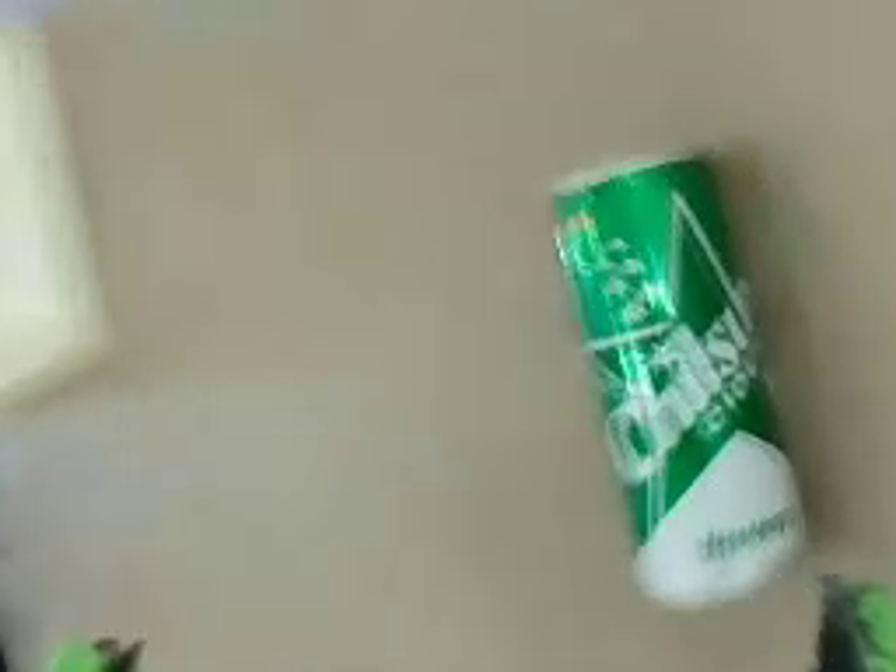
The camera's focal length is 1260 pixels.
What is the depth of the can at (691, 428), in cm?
38.5
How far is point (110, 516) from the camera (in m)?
0.850
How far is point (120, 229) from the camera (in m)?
0.755
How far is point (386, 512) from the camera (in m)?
0.581
